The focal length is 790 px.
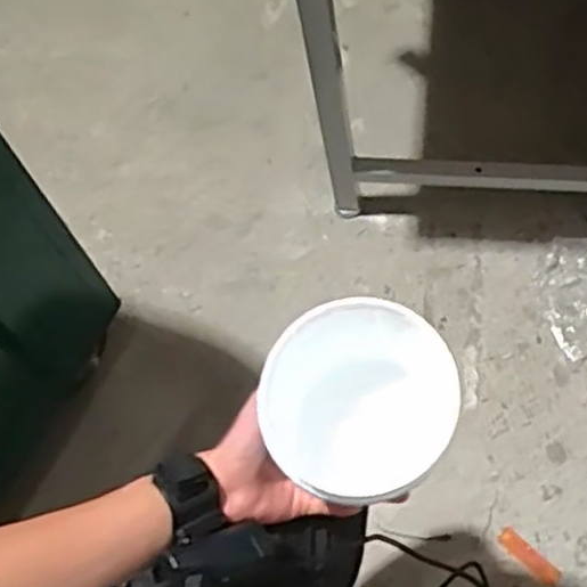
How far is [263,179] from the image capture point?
1.311m

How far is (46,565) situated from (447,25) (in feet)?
3.912

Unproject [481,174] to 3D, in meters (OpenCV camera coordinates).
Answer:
(0.285, -0.180, 1.157)

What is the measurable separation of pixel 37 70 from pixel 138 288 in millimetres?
449

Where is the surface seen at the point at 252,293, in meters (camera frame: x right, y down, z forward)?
(-0.054, -0.004, 1.225)

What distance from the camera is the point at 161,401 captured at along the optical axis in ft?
4.023

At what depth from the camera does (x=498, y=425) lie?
3.672ft

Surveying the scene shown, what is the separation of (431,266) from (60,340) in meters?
0.537

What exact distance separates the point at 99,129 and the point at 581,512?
38.25 inches

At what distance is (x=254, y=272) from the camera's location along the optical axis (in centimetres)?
122.4

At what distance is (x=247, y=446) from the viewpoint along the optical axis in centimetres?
58.2

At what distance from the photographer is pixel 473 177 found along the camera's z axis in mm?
1160

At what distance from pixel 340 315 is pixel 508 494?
0.661 metres

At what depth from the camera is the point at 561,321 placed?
115.5 cm

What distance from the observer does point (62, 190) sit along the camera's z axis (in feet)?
4.442

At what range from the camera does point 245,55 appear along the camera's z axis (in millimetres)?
1460

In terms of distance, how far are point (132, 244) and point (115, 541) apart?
0.810m

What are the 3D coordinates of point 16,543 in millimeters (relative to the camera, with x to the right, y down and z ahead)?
(-157, 144, 526)
